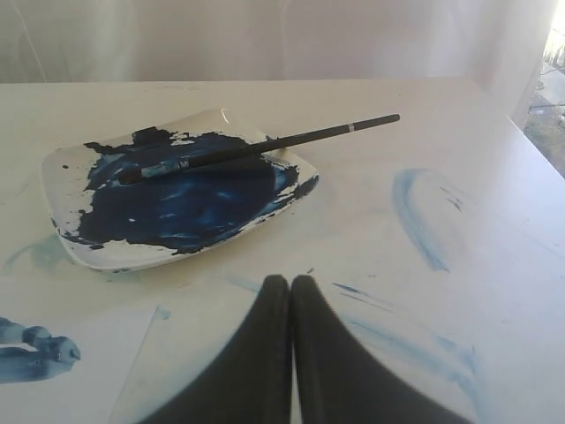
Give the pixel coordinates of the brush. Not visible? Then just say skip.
(266, 146)
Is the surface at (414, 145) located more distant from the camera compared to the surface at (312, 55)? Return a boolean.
False
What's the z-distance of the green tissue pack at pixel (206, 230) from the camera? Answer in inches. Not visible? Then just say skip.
skip
